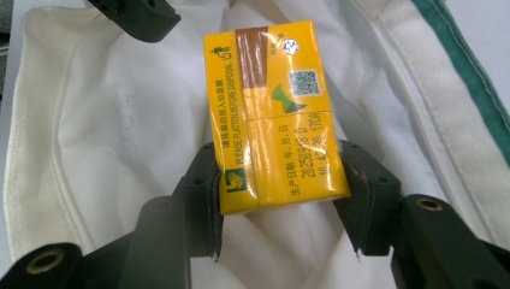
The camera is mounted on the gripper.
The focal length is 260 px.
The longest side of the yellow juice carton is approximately 2.4in.
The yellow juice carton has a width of 1.6in.
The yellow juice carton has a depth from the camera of 3.3in.
